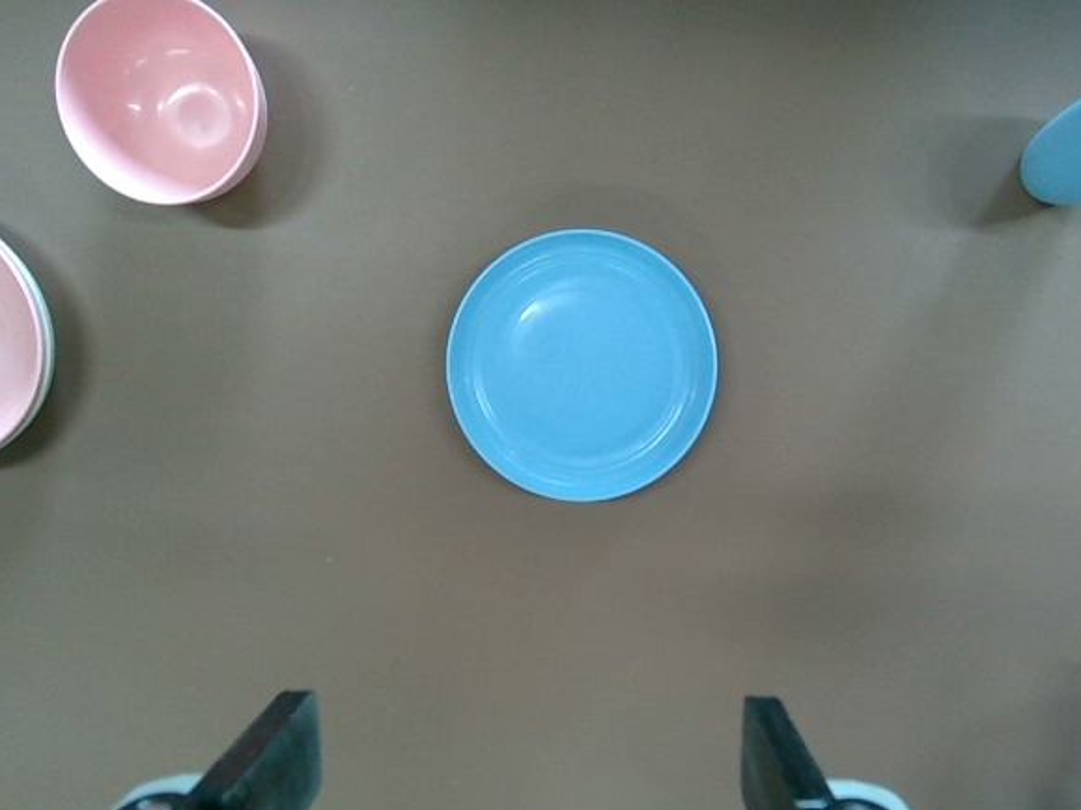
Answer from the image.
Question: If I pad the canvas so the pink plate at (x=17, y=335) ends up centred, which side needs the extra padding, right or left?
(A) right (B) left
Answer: (B) left

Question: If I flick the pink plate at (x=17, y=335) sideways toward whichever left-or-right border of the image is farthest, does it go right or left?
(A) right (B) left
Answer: (A) right

